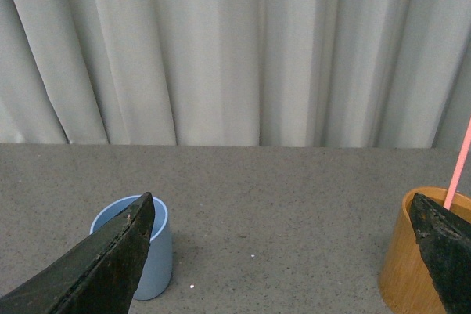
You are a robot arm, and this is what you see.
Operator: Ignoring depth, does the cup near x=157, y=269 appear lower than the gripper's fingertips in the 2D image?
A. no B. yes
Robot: B
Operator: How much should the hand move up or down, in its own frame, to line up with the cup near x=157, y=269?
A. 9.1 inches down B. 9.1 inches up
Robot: A
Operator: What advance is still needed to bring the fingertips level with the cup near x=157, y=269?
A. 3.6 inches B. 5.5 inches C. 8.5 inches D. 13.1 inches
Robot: B
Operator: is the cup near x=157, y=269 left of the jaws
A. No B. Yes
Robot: B
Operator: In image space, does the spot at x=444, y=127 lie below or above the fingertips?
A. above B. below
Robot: A
